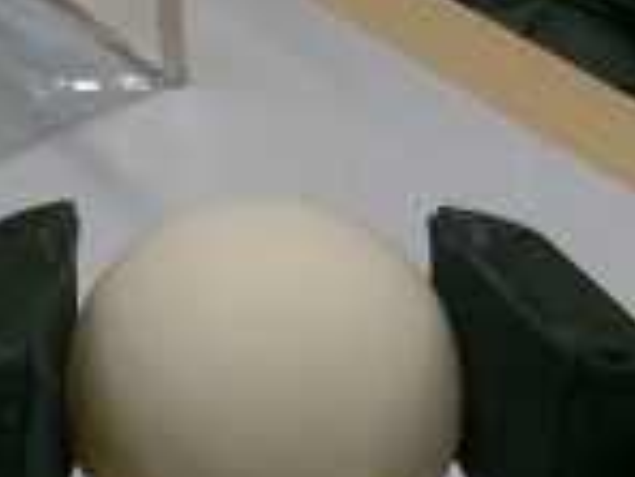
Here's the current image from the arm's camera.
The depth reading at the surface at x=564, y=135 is eighteen inches.
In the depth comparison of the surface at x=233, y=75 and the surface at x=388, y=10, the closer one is the surface at x=233, y=75.
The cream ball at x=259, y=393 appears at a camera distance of three inches.
